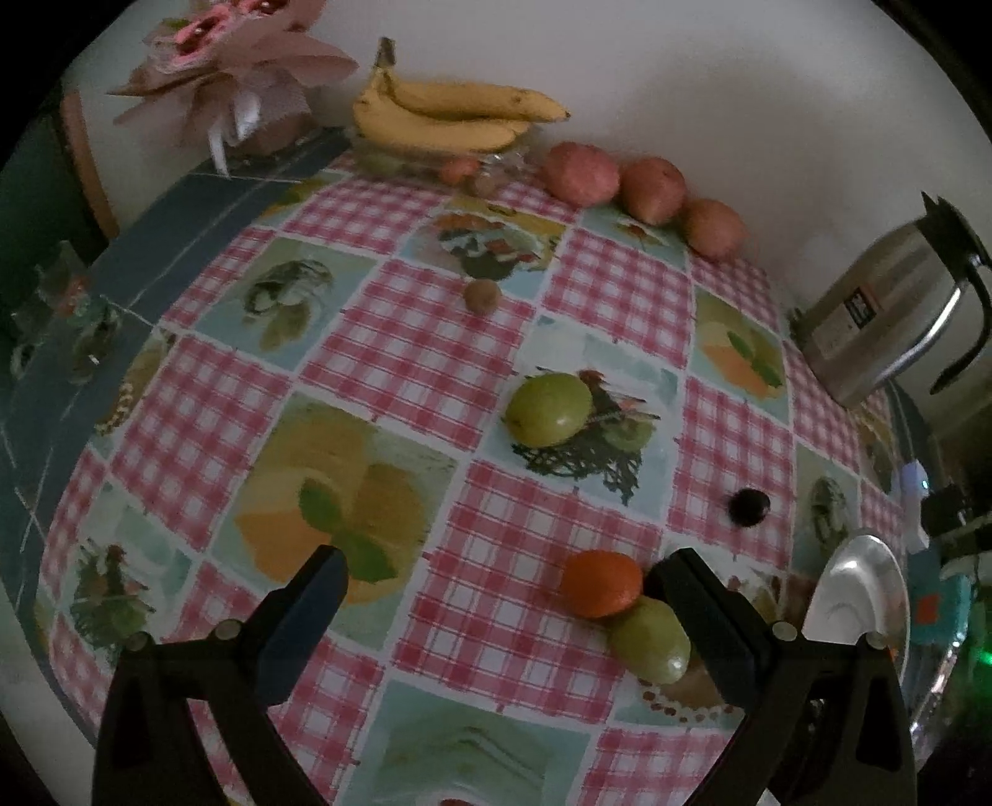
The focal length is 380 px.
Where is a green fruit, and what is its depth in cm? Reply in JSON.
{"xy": [549, 410], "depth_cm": 19.6}
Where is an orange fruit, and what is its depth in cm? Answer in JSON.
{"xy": [601, 583], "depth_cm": 16.3}
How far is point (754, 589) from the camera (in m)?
0.205
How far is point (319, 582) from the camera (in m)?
0.085
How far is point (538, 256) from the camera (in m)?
0.288
